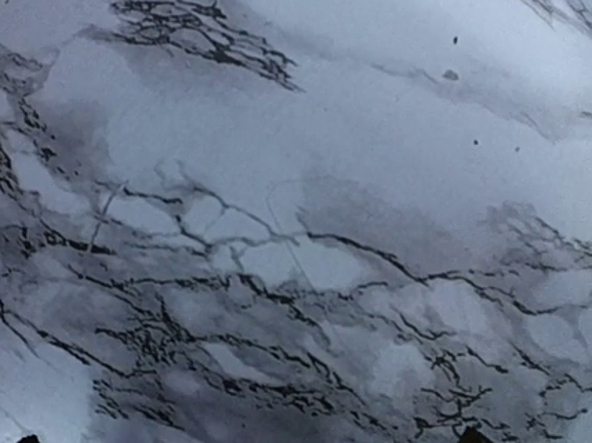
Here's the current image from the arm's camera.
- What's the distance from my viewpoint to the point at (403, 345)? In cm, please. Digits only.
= 12.8
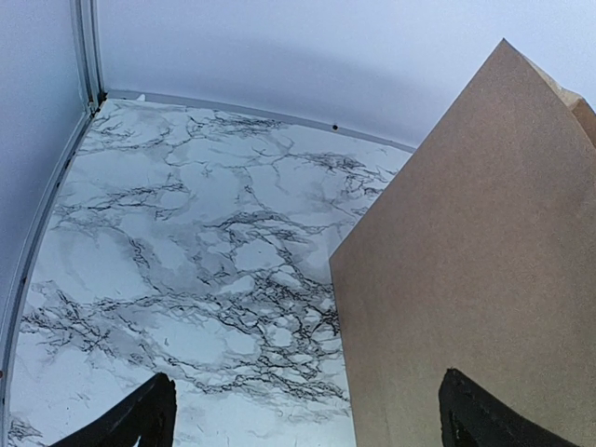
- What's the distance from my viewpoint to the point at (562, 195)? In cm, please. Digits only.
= 11.9
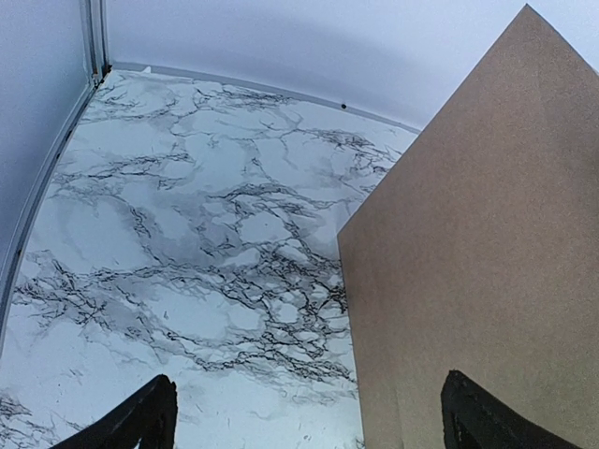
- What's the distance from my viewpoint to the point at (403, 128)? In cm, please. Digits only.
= 54.3
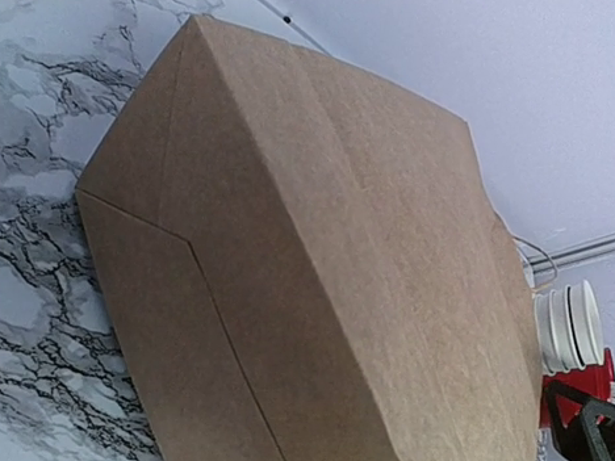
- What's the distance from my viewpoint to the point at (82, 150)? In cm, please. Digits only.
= 22.5
